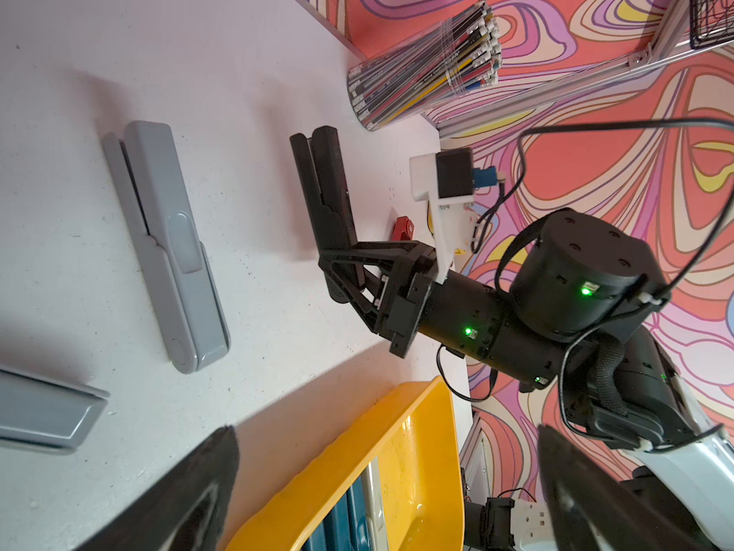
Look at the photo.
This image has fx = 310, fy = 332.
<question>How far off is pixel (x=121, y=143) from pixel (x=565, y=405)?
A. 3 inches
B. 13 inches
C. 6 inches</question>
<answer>B.</answer>
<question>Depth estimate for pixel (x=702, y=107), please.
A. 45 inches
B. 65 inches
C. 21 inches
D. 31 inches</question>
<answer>C.</answer>
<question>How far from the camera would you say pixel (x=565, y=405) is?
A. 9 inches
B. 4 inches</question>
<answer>A.</answer>
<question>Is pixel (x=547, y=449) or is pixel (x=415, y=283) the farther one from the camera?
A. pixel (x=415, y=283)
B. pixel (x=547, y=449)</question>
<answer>A.</answer>
